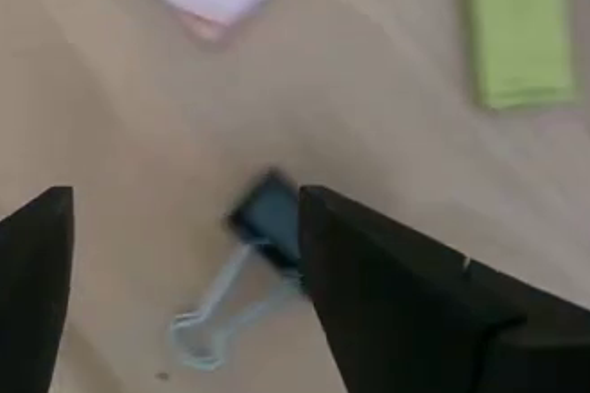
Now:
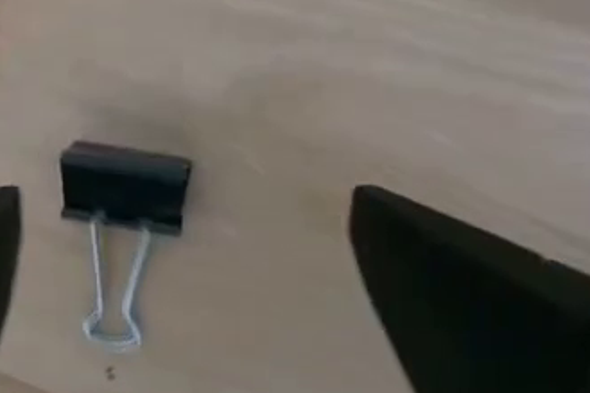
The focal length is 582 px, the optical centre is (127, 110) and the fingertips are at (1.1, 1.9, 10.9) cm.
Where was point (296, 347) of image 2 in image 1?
out of view
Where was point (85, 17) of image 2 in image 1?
[355, 66]
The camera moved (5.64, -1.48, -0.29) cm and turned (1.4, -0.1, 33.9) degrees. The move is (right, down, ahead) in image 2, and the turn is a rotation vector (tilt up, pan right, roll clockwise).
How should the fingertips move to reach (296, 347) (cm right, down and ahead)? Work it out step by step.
In image 1: out of view, so can't triangulate
Depth by eye ≈ 15.2 cm
Right of the camera = (x − centre x) × depth / focal length = (296 − 127) × 15.2 / 582 = 4.4 cm
Down from the camera = (y − centre y) × depth / focal length = (347 − 110) × 15.2 / 582 = 6.2 cm
Offset = (right, down, depth) − fingertips = (4.4, 6.2, 15.2) − (1.1, 1.9, 10.9) = (3.3, 4.3, 4.3) cm
Between the fingers? no
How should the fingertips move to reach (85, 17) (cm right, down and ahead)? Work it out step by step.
In image 1: (355, 66)
Lens distortion: small
Corrected for the turn = (355, 66) rotated by (-1.4, 0.1, -33.9) degrees = (296, -40)
Parallax in x = 296 − 85 = 211 px
Pixels from centre = 296 − 127 = 169 px
Depth = (focal length × move right − pixels from centre × move ahead) / parallax = (582 × 5.64 − 169 × (-0.29)) / 211 = (3282.48 − (-49.01)) / 211 = 3331.49 / 211 = 15.8 cm
Right of the camera = (x − centre x) × depth / focal length = (85 − 127) × 15.8 / 582 = -1.1 cm
Down from the camera = (y − centre y) × depth / focal length = (17 − 110) × 15.8 / 582 = -2.5 cm
Offset = (right, down, depth) − fingertips = (-1.1, -2.5, 15.8) − (1.1, 1.9, 10.9) = (-2.2, -4.4, 4.9) cm
Between the fingers? no
